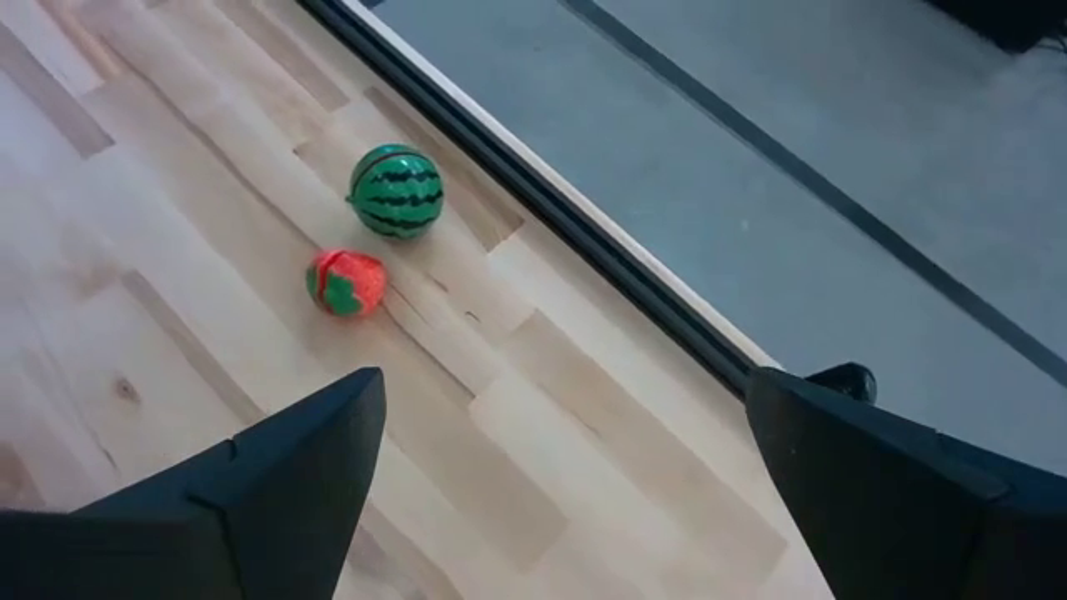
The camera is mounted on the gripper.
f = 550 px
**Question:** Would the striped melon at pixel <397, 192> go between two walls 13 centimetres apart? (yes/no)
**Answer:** yes

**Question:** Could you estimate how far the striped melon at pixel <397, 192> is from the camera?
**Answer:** I'd estimate 34.7 centimetres.

